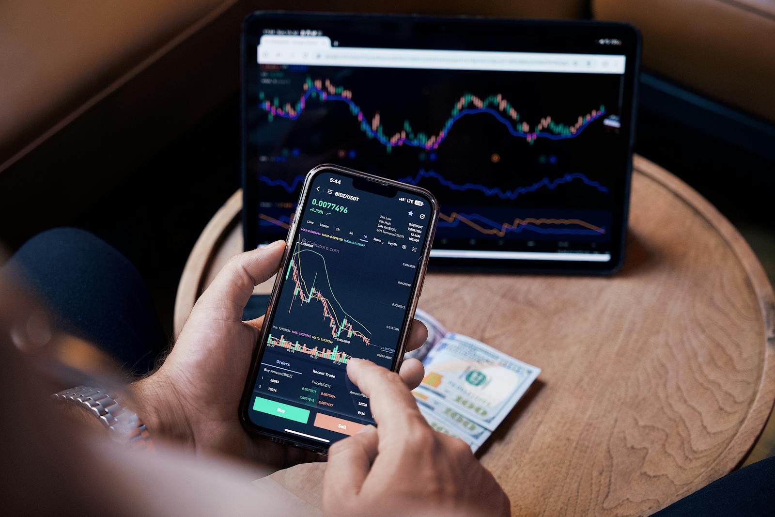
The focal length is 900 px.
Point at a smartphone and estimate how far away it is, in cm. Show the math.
Pixel: (337, 305)
Endpoints: (286, 442), (386, 179)
Size in the image = √((386 − 286)² + (442 − 179)²) = 281 px
True size ≈ 15.9 cm
Depth = focal length × true size ÷ size in the image = 900 × 15.9 ÷ 281 = 50.9 cm
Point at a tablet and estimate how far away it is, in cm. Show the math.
Pixel: (449, 127)
Endpoints: (245, 90), (629, 158)
Size in the image = √((629 − 245)² + (158 − 90)²) = 390 px
True size ≈ 26.1 cm
Depth = focal length × true size ÷ size in the image = 900 × 26.1 ÷ 390 = 60.2 cm
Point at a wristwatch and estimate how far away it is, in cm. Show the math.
Pixel: (108, 413)
Endpoints: (69, 388), (151, 443)
Size in the image = √((151 − 69)² + (443 − 388)²) = 99 px
True size ≈ 5.1 cm
Depth = focal length × true size ÷ size in the image = 900 × 5.1 ÷ 99 = 46.4 cm
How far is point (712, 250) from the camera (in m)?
0.652
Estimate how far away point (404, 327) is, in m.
0.506
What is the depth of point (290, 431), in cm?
50.2
